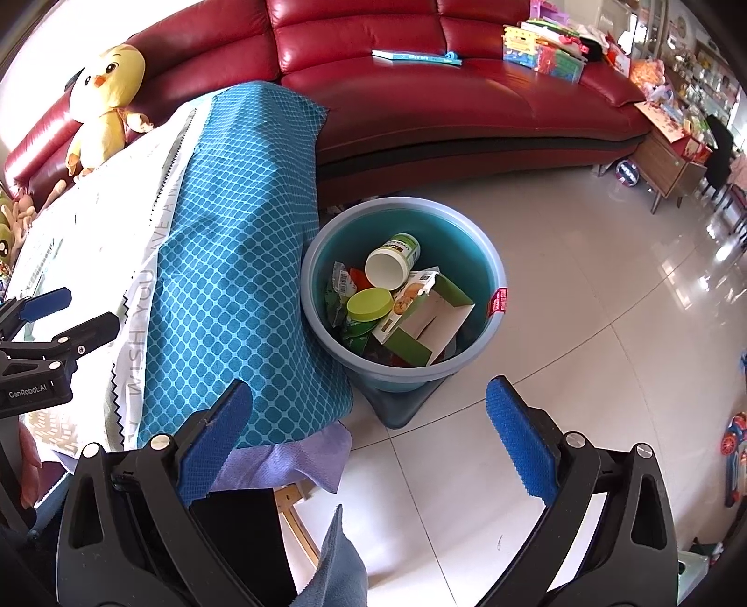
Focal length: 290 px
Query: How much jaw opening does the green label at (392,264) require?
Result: 5.1 cm
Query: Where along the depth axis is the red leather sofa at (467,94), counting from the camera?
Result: 62.0 cm
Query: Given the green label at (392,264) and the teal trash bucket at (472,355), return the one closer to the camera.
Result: the teal trash bucket
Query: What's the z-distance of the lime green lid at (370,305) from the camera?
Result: 33.4 cm
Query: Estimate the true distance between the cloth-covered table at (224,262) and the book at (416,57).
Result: 97.5 cm
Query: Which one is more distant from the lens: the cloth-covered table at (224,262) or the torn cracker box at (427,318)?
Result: the torn cracker box
